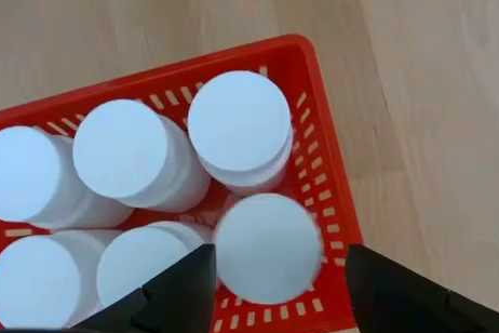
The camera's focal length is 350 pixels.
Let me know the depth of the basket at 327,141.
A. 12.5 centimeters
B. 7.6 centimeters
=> A
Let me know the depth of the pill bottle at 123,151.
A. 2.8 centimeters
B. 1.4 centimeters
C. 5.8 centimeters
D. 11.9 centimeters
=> D
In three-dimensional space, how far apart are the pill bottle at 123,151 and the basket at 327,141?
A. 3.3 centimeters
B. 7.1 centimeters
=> B
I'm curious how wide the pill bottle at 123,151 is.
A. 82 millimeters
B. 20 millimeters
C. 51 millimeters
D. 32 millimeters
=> D
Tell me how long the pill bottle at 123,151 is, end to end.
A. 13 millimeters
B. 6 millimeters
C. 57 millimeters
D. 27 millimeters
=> C
